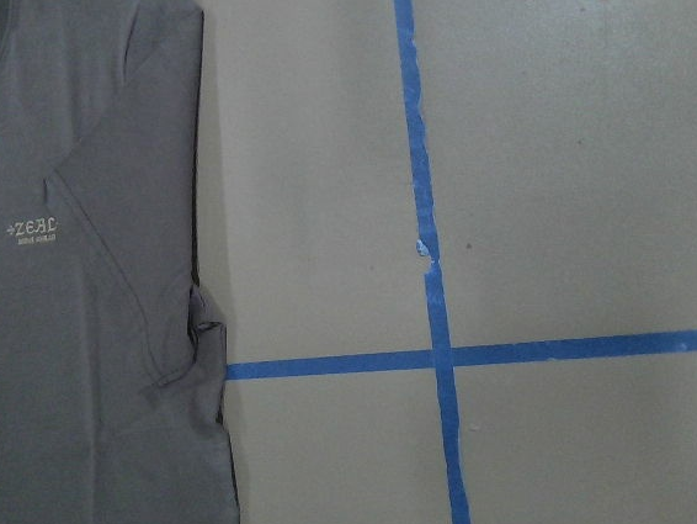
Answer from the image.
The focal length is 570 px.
deeper object, the spot at pixel (145, 390) vs the spot at pixel (505, 518)	The spot at pixel (145, 390)
far object the spot at pixel (653, 377) vs the spot at pixel (244, 223)	The spot at pixel (244, 223)
the spot at pixel (570, 348) depth	28.5 centimetres
the spot at pixel (312, 204) camera range	33.3 centimetres
